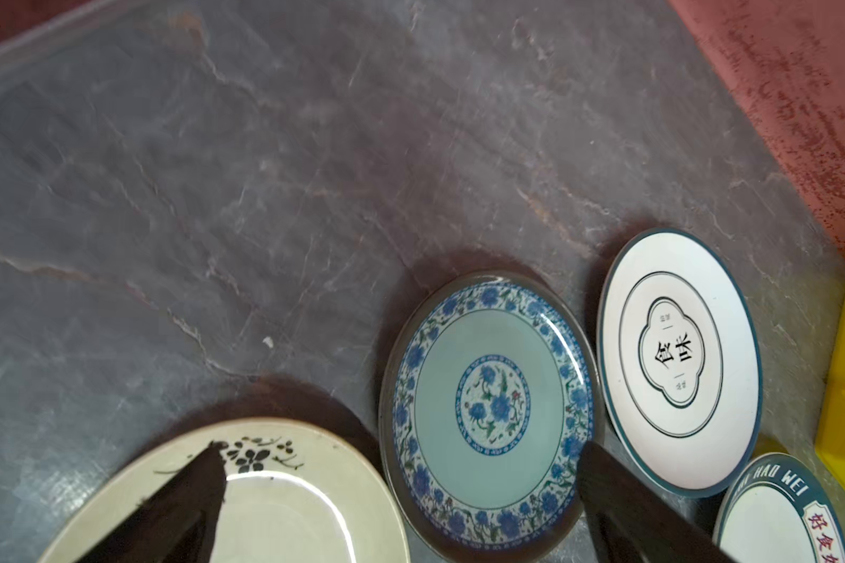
What is the Euclidean distance from the gripper fingertips to the teal-banded plate at pixel x=488, y=393? [centimeters] Tell me briefly. -> 14.2 cm away.
Measured only along the gripper's pointing direction, how far away from the fingertips is the pale plate at pixel x=311, y=519? [centimeters] Tell me briefly. -> About 3.8 cm, forward only.
Gripper needs to go left or right to reach the pale plate at pixel x=311, y=519? Tell me briefly. -> Left, no doubt.
Find how much the pale plate at pixel x=311, y=519 is above or below the end effector axis, per the wrist camera. [centimeters] Answer in a sentence. -> Offset is 9.4 cm down.
